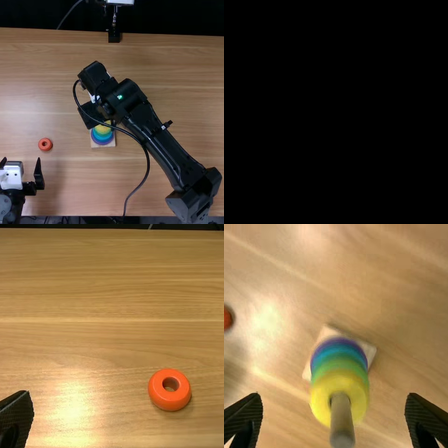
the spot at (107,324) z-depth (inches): 12.0
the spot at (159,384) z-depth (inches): 8.3
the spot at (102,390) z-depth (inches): 9.2
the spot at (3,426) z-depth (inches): 2.7
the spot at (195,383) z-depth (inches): 9.1
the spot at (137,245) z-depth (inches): 18.9
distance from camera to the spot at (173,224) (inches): 21.8
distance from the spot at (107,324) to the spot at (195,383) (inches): 5.5
